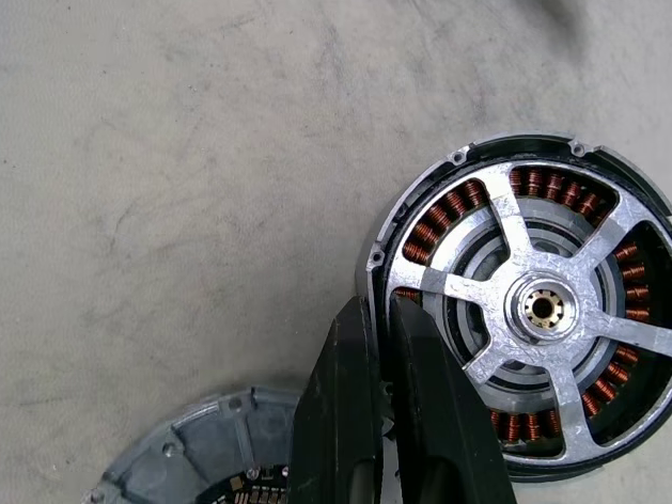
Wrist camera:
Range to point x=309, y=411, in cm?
6.8 centimetres.
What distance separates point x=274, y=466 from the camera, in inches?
3.8 inches.
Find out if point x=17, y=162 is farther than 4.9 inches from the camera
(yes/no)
No.
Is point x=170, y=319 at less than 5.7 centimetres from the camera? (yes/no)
No.
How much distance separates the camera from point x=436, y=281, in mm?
102 millimetres.
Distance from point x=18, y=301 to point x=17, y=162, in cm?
3.2 centimetres.
